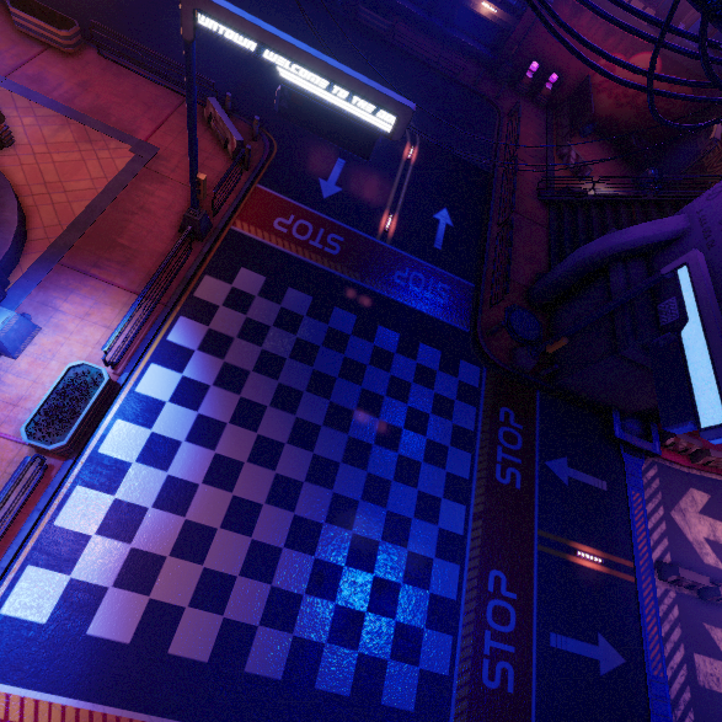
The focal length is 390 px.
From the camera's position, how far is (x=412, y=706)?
34.6 feet

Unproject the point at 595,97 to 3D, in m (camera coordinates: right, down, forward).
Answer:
(16.56, -18.56, 27.05)

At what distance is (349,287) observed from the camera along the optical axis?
50.8 ft

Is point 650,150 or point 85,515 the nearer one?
point 85,515

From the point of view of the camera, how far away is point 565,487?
590 inches

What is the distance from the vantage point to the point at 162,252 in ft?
43.4

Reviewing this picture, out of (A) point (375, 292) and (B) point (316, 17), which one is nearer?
(A) point (375, 292)

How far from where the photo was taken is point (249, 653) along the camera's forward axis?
9.86 m

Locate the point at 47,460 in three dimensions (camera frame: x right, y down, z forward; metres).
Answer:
(-7.78, 2.46, 9.92)

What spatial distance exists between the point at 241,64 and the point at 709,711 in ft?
104

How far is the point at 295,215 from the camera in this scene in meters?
16.0

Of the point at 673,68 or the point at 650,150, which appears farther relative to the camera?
the point at 650,150

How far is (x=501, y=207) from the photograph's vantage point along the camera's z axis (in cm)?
2079

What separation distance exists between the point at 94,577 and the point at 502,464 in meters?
12.6

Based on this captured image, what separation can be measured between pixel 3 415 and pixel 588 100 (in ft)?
107

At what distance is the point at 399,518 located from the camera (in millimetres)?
12421

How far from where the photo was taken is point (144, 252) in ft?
42.6

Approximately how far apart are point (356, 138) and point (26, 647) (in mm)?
13607

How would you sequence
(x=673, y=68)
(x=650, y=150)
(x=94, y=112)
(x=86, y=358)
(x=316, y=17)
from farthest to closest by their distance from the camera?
(x=650, y=150) → (x=673, y=68) → (x=316, y=17) → (x=94, y=112) → (x=86, y=358)

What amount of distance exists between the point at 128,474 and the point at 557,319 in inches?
687

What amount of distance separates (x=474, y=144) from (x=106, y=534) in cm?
2505

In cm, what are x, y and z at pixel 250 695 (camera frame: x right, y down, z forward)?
(-261, 790, 956)

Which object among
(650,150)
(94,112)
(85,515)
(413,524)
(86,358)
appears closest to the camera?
(85,515)
